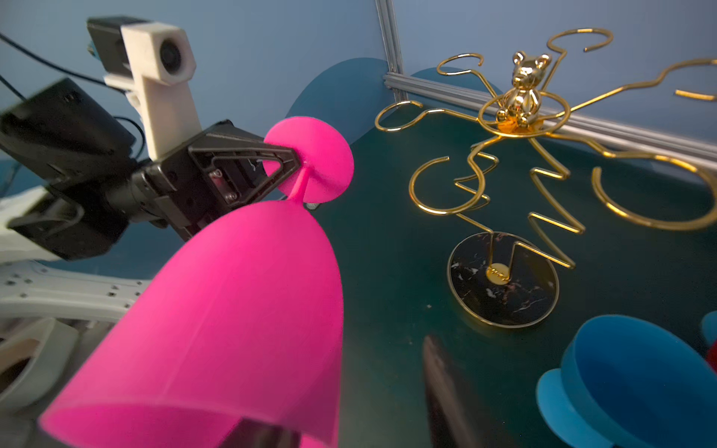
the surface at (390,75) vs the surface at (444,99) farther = surface at (390,75)
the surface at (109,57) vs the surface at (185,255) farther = surface at (109,57)
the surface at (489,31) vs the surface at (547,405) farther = surface at (489,31)
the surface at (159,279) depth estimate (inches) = 3.2
